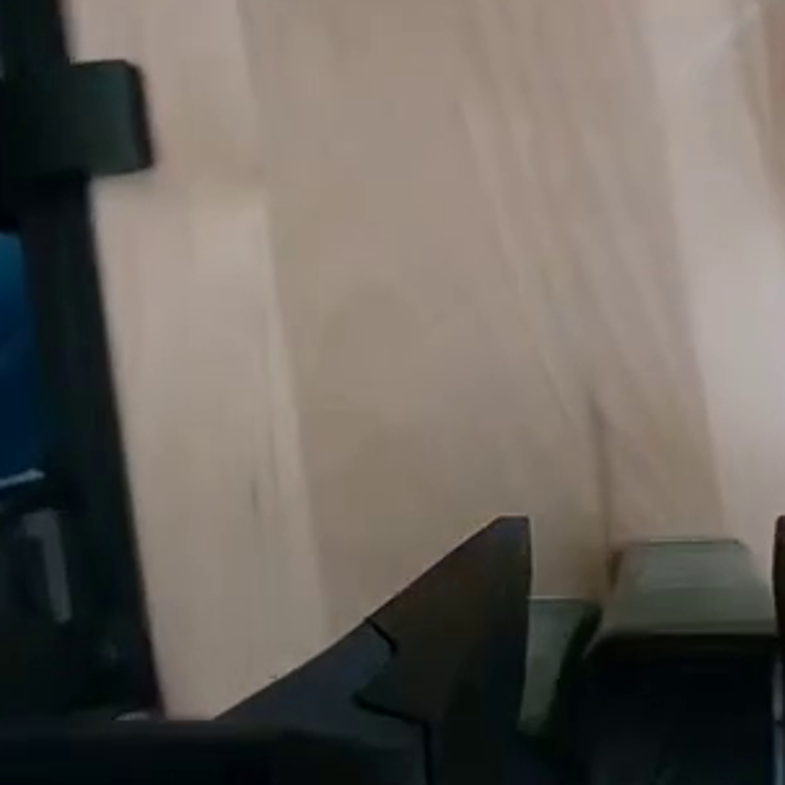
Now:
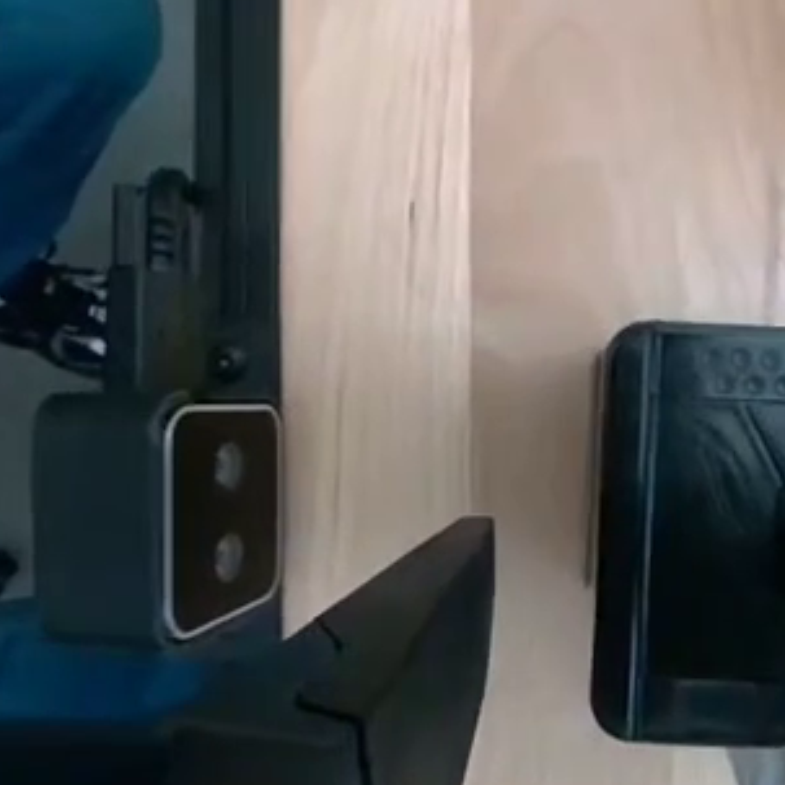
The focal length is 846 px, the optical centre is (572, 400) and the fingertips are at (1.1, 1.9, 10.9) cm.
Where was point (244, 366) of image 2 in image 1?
[119, 666]
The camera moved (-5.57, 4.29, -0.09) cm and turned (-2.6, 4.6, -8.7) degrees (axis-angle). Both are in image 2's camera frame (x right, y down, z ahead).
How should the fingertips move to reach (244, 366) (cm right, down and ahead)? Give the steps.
Match in image 1: (119, 666)
Lens distortion: small
Without the rotation = (119, 666) rotated by (2.6, -4.6, 8.7) degrees = (-1, 557)
Parallax in x = -1 - 244 = -245 px
Pixels from centre = -1 - 572 = -573 px
Depth = (focal length · move right - pixels from centre · move ahead) / parallax = (846 · (-5.57) - (-573) · (-0.09)) / (-245) = (-4712.22 - 51.57) / (-245) = -4763.79 / (-245) = 19.4 cm
Right of the camera = (x - centre x) · depth / focal length = (244 - 572) · 19.4 / 846 = -7.5 cm
Down from the camera = (y - centre y) · depth / focal length = (366 - 400) · 19.4 / 846 = -0.8 cm
From the fingertips = (right, down, depth) - fingertips = (-7.5, -0.8, 19.4) - (1.1, 1.9, 10.9) = (-8.6, -2.7, 8.5) cm
Between the fingers? no
